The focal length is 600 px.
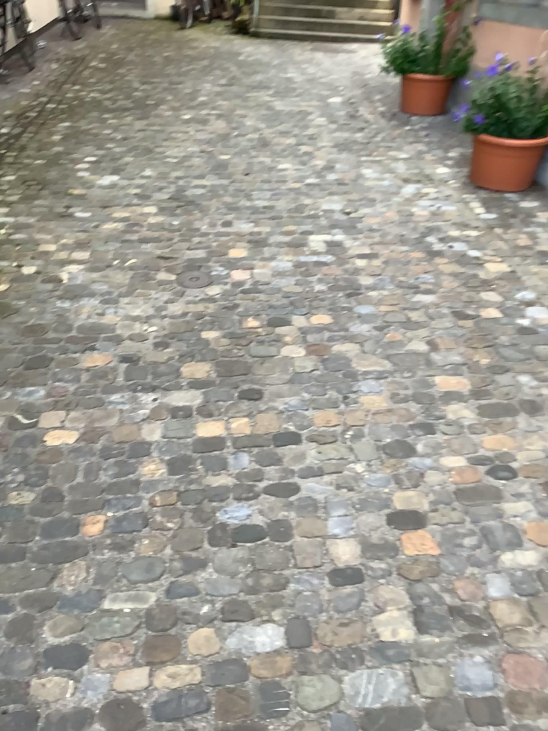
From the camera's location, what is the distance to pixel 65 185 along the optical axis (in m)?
4.05

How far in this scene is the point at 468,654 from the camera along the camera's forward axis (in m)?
1.48

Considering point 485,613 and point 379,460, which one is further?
point 379,460

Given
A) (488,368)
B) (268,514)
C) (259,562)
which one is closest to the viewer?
(259,562)

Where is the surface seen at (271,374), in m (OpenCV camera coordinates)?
(-0.01, 0.07, 2.41)

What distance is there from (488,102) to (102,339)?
3065mm

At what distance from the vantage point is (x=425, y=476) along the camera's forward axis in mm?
1970

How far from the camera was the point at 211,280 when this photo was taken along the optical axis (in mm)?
3018

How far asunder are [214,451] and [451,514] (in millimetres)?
798

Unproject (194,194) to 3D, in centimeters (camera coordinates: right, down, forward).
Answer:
(-52, -108, 394)

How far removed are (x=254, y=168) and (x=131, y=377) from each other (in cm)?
249

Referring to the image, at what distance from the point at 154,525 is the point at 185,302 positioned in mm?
1289

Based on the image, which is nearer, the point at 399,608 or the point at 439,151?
the point at 399,608

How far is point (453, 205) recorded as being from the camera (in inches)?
154

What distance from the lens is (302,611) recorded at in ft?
5.20

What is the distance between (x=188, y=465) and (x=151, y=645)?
0.61 meters

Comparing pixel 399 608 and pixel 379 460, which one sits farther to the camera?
pixel 379 460

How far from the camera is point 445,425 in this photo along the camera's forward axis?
2.18 metres

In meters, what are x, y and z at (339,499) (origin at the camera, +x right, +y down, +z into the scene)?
(0.21, 0.45, 1.89)

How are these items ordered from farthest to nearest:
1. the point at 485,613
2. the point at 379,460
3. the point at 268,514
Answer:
the point at 379,460 > the point at 268,514 > the point at 485,613

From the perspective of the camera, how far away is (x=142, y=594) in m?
1.62

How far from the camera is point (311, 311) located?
2.80 meters

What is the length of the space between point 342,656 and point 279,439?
787 mm
